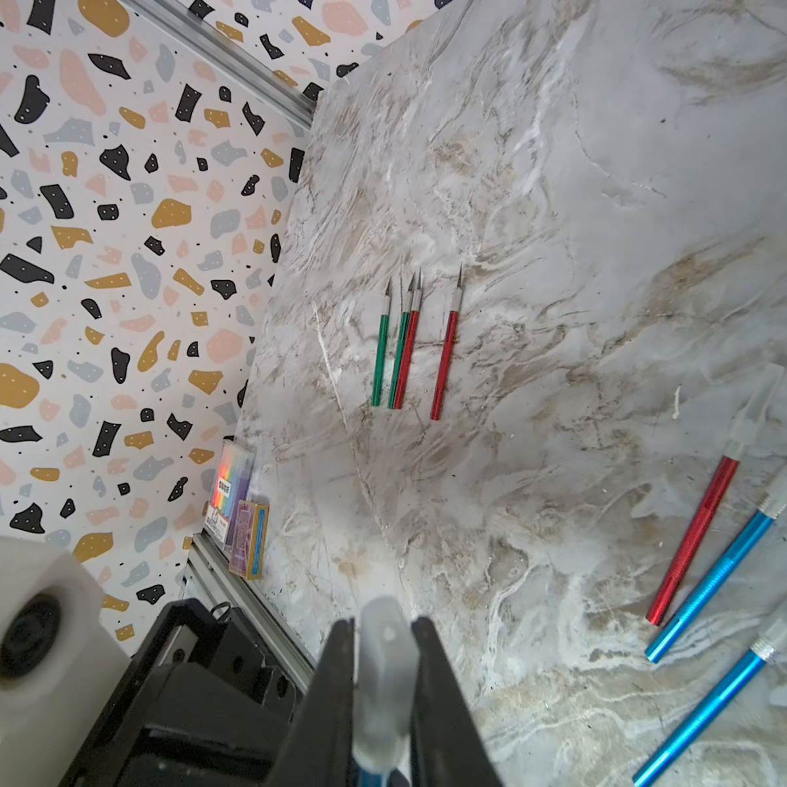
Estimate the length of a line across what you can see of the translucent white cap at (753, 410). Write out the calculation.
Actual size: about 5.1 cm
Edges: (731, 458), (776, 364)
Size in pixels = sqrt((776 - 731)^2 + (458 - 364)^2) = 104 px
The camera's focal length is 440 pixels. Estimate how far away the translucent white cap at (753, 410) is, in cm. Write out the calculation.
Distance = focal length * actual size / size in pixels = 440 * 5.1 / 104 = 21.6 cm
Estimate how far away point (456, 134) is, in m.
0.457
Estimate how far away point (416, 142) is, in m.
0.506
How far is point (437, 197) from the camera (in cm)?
46.0
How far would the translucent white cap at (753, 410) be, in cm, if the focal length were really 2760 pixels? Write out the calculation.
Distance = focal length * actual size / size in pixels = 2760 * 5.1 / 104 = 135.3 cm
